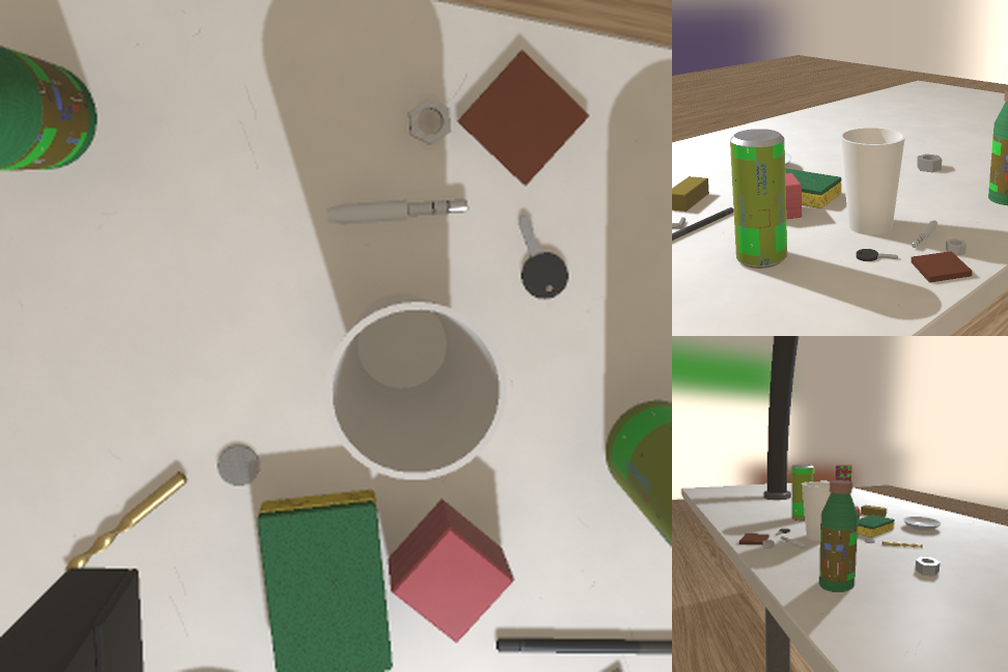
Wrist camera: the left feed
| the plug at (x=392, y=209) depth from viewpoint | 480 mm |
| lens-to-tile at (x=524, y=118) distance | 475 mm |
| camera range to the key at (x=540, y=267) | 490 mm |
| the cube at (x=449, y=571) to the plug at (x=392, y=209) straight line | 178 mm |
